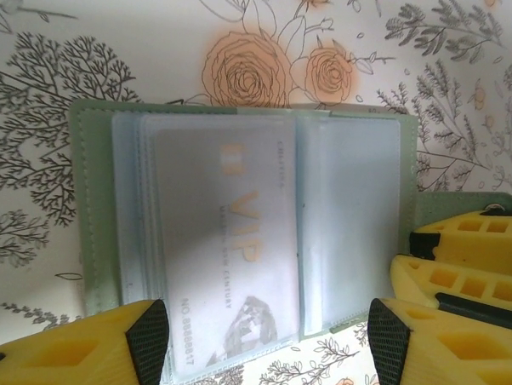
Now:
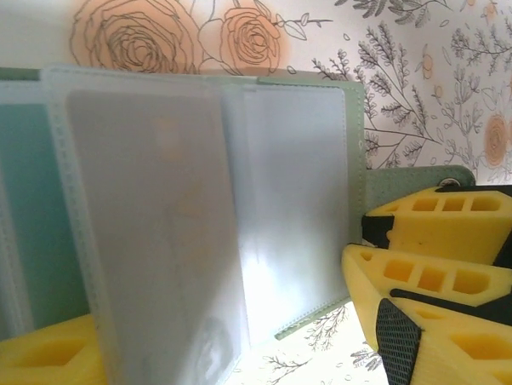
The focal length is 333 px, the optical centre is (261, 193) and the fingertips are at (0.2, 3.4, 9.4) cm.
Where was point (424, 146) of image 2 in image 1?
[473, 170]
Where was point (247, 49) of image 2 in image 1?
[325, 81]
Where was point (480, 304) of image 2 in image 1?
out of view
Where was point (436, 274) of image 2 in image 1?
[478, 283]
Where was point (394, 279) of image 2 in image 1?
[439, 285]
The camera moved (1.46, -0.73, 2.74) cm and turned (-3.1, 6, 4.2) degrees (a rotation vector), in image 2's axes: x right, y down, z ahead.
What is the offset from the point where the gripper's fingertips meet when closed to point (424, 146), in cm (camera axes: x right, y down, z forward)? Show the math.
In image 1: (473, 170)
Lens distortion: small
Without the rotation = (473, 170) rotated by (3.1, -6, -4.2) degrees = (425, 140)
Disparity in y = 140 - 146 = -6 px, too small to triangulate
Depth ≈ 19.5 cm
Right of the camera ≈ 9.7 cm
Down from the camera ≈ -2.8 cm
Offset = (right, down, depth) - fingertips = (9.7, -2.8, 19.5) - (0.2, 3.4, 9.4) = (9.5, -6.2, 10.1) cm
Between the fingers? no
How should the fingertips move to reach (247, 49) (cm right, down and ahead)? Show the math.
In image 1: (325, 81)
Lens distortion: small
Without the rotation = (325, 81) rotated by (3.1, -6, -4.2) degrees = (281, 59)
Disparity in x = 281 - 247 = 34 px
Pixels from centre = 281 - 261 = 20 px
Depth = (focal length * move right - pixels from centre * move ahead) / disparity = (333 * 1.46 - 20 * 2.74) / 34 = (486.18 - 54.8) / 34 = 431.38 / 34 = 12.7 cm
Right of the camera = (x - centre x) * depth / focal length = (247 - 261) * 12.7 / 333 = -0.5 cm
Down from the camera = (y - centre y) * depth / focal length = (49 - 193) * 12.7 / 333 = -5.5 cm
Offset = (right, down, depth) - fingertips = (-0.5, -5.5, 12.7) - (0.2, 3.4, 9.4) = (-0.7, -8.9, 3.3) cm
Between the fingers? no
